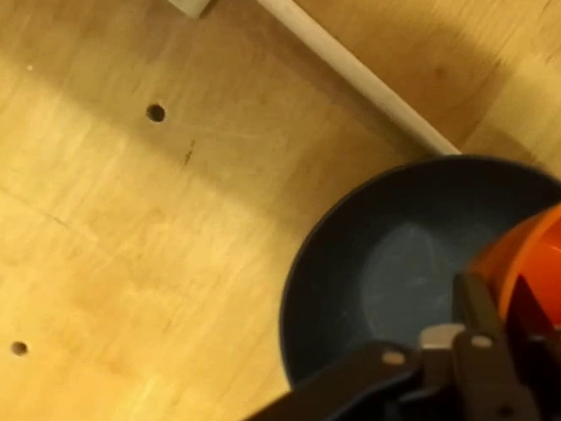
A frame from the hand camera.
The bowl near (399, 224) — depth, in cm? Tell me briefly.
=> The distance from the camera to the bowl near (399, 224) is 33.7 cm.
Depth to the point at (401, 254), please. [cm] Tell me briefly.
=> The distance between the lens and the point at (401, 254) is 34.2 cm.
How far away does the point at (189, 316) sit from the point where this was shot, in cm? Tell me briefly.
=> The point at (189, 316) sits 36.7 cm from the camera.
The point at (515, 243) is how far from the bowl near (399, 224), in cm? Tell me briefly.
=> Straight-line distance, the bowl near (399, 224) to the point at (515, 243): 17.8 cm.
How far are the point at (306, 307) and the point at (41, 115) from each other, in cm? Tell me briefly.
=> Between the point at (306, 307) and the point at (41, 115), the distance is 17.1 cm.
